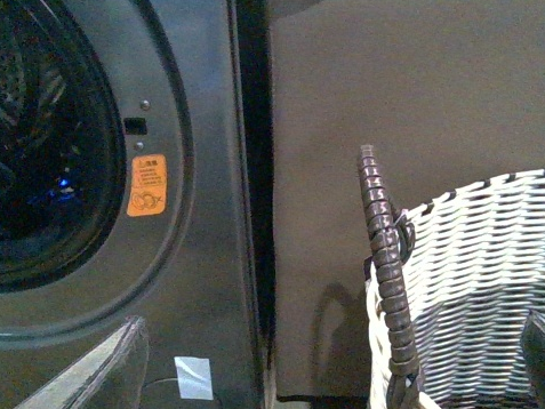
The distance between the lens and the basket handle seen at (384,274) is 7.6 inches.
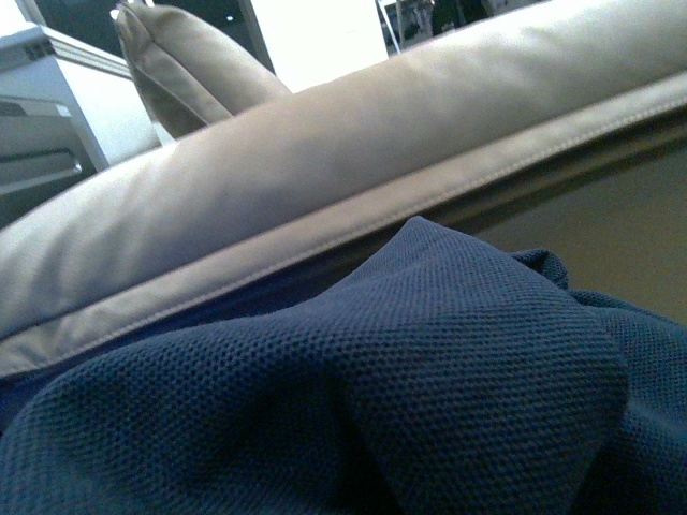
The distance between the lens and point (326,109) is 10.6 inches.
